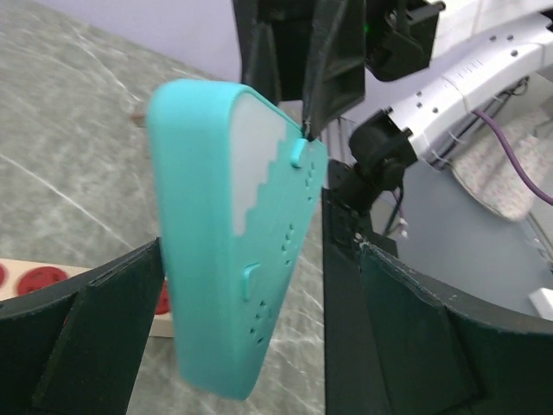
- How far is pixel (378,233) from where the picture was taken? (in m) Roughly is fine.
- About 0.52 meters.
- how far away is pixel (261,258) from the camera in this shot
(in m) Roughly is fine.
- About 0.14 meters.
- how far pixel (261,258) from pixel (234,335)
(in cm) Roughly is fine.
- About 3 centimeters.
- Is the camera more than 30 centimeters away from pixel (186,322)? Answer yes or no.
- No.
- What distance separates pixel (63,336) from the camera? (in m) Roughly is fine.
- About 0.08 meters.
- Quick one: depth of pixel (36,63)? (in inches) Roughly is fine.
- About 20 inches.
